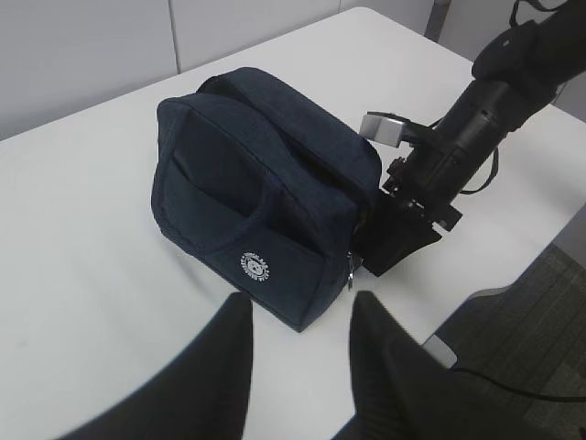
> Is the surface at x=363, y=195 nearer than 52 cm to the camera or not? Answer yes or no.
yes
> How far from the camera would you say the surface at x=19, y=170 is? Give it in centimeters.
60.2 cm or so.
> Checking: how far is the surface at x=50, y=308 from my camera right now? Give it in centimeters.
The surface at x=50, y=308 sits about 47.0 cm away.
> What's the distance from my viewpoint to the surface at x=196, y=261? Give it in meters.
0.526 m from the camera.
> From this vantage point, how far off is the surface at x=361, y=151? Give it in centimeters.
Close to 42.6 cm.
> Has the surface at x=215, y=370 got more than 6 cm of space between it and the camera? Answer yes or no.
yes
